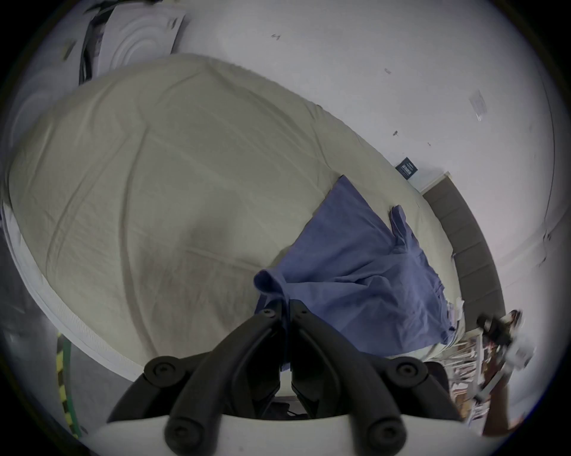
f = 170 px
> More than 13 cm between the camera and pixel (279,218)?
Yes.
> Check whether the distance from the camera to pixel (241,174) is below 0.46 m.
Yes.
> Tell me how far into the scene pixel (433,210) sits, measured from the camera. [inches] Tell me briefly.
Seen from the camera, pixel (433,210) lies at a depth of 38.2 in.
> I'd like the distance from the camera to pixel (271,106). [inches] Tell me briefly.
Measured from the camera, pixel (271,106) is 16.6 in away.
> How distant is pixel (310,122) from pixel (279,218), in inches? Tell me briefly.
Between pixel (279,218) and pixel (310,122), the distance is 18.0 in.
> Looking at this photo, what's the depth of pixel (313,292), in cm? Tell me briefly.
The distance from the camera to pixel (313,292) is 18.8 cm.
